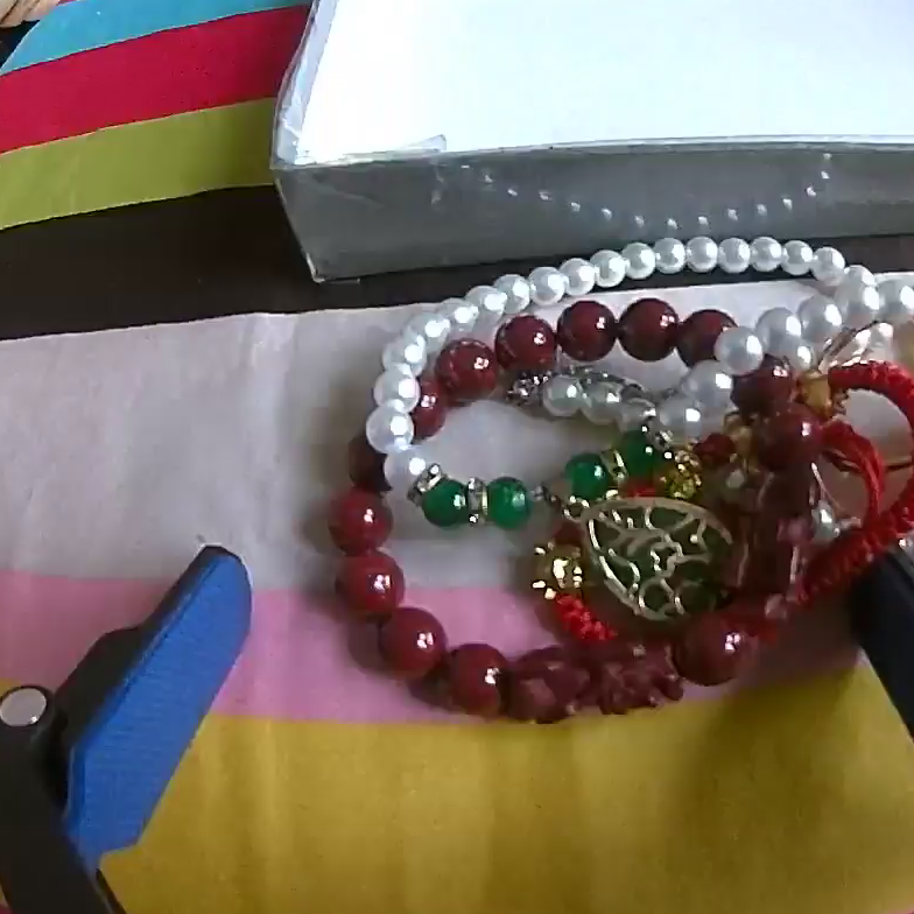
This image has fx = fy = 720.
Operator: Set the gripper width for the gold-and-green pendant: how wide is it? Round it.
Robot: 2 centimetres
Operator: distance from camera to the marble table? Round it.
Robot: No marble table visible
